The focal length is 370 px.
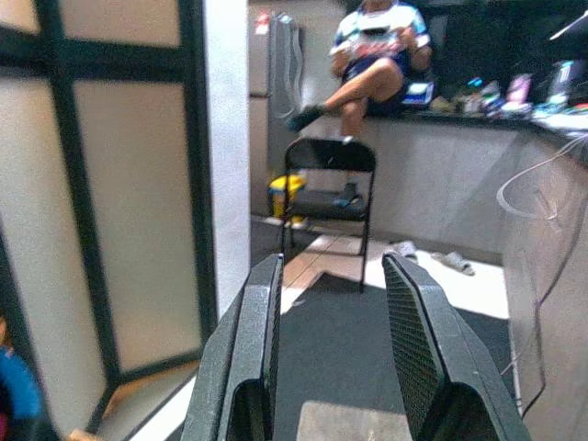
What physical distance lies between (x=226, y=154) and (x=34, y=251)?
0.540 metres

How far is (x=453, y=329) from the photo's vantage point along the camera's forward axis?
0.252 feet

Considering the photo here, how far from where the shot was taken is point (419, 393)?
0.078m

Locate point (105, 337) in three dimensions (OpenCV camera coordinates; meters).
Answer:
(-0.514, 0.336, 1.016)

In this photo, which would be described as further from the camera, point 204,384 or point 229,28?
point 229,28

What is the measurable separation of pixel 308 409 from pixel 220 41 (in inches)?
41.14

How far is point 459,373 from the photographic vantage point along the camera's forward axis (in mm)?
68

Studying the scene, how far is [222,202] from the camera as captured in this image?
44.80 inches

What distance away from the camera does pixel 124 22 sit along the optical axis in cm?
85.8

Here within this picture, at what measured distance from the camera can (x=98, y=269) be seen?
96.3cm

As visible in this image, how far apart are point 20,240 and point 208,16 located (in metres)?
0.677

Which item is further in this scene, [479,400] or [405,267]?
[405,267]

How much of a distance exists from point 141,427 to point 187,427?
1.167 metres

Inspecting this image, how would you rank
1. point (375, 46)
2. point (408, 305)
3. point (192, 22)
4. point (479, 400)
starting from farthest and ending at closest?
1. point (375, 46)
2. point (192, 22)
3. point (408, 305)
4. point (479, 400)

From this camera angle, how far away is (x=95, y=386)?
1.010 m

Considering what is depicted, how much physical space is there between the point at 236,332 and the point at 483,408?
4.7cm

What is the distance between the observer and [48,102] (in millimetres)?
811

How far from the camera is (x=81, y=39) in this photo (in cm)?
82.9

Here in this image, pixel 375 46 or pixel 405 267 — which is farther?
pixel 375 46

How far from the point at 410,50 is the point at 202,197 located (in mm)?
1237

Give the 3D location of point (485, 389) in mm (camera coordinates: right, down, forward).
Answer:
(34, 31, 66)

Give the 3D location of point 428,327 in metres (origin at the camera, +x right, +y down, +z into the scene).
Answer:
(0.028, 0.023, 0.077)

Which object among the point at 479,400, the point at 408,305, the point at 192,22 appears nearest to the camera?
the point at 479,400
